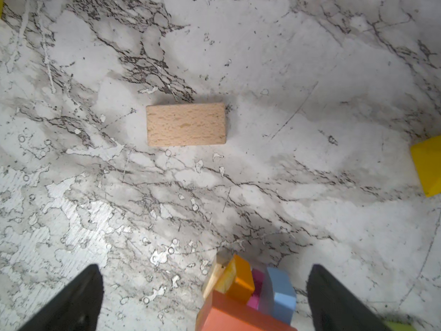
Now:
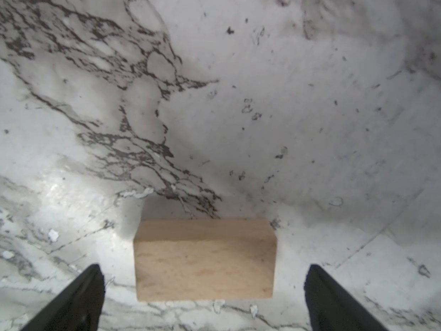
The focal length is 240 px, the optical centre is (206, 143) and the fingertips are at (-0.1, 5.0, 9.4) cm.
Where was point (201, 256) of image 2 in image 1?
[183, 114]
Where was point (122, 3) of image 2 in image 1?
out of view
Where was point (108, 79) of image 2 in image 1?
[134, 28]
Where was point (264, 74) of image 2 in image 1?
[214, 19]
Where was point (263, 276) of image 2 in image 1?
[219, 127]
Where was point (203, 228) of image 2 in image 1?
[185, 104]
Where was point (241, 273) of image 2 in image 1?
[205, 125]
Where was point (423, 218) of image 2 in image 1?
[322, 101]
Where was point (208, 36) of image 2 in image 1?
[184, 3]
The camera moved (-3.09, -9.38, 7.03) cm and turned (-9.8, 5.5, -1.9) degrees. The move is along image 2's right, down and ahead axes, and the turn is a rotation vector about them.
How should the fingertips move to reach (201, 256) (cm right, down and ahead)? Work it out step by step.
Same point in image 1: (183, 114)
Lens distortion: small
With the camera's turn undone = (183, 114) rotated by (9.8, -5.5, 1.9) degrees = (160, 69)
Parallax in y = 69 - 256 = -187 px
Pixels from centre = 69 - 143 = -74 px
Depth = (focal length · move down - pixels from centre · move ahead) / parallax = (240 · (-9.38) - (-74) · 7.03) / (-187) = (-2251.2 - (-520.22)) / (-187) = -1730.98 / (-187) = 9.3 cm
Right of the camera ≈ -0.2 cm
Down from the camera ≈ 4.1 cm
Offset = (right, down, depth) - fingertips = (-0.2, 4.1, 9.3) - (-0.1, 5.0, 9.4) = (-0.1, -0.9, -0.1) cm
Between the fingers? yes
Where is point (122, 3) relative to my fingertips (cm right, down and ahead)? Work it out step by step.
Same point in image 1: out of view, so can't triangulate
Estimated depth ≈ 8.9 cm
Right of the camera ≈ -3.1 cm
Down from the camera ≈ -4.9 cm
Offset = (right, down, depth) - fingertips = (-3.1, -4.9, 8.9) - (-0.1, 5.0, 9.4) = (-3.0, -9.9, -0.5) cm
Between the fingers? no
